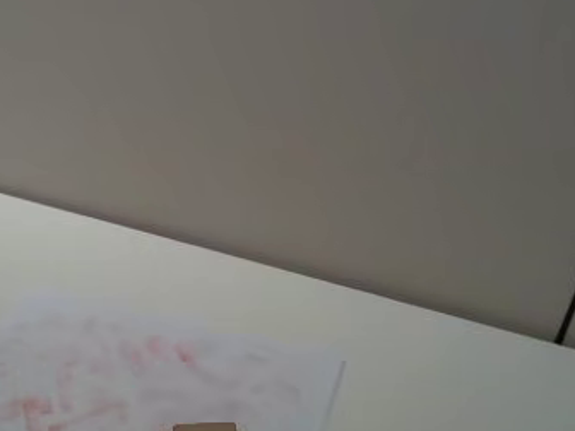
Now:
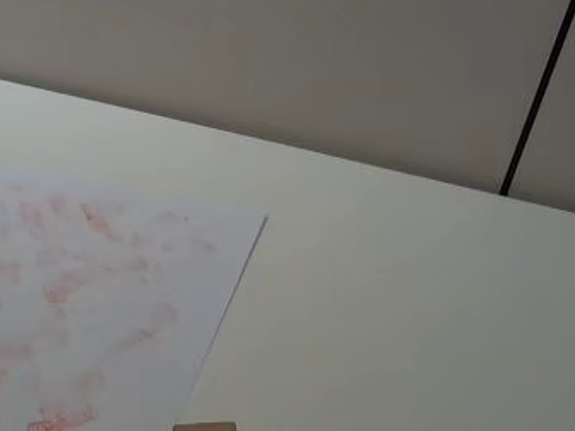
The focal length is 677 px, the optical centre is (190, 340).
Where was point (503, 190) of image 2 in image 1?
[559, 339]
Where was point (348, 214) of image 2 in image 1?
[418, 360]
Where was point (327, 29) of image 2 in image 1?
[396, 194]
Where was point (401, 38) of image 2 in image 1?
[464, 204]
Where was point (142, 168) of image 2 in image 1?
[227, 310]
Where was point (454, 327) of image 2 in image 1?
out of view
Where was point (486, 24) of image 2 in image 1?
[543, 197]
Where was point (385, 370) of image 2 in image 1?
out of view
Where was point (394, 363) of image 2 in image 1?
out of view
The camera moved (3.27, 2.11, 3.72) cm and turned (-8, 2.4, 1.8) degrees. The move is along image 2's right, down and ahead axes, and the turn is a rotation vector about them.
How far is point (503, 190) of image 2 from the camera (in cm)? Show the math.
In image 1: (559, 339)
Lens distortion: small
Without the rotation = (559, 339) rotated by (8, -2.4, -1.8) degrees = (525, 234)
Disparity in y = 234 - 190 = 44 px
Pixels from centre = 234 - 340 = -106 px
Depth = (focal length * move down - pixels from centre * move ahead) / disparity = (677 * 2.11 - (-106) * 3.72) / 44 = (1428.47 - (-394.32)) / 44 = 1822.79 / 44 = 41.4 cm
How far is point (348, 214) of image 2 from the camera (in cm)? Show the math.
In image 1: (418, 360)
Lens distortion: small
Without the rotation = (418, 360) rotated by (8, -2.4, -1.8) degrees = (387, 259)
Disparity in y = 259 - 214 = 45 px
Pixels from centre = 259 - 340 = -81 px
Depth = (focal length * move down - pixels from centre * move ahead) / disparity = (677 * 2.11 - (-81) * 3.72) / 45 = (1428.47 - (-301.32)) / 45 = 1729.79 / 45 = 38.4 cm
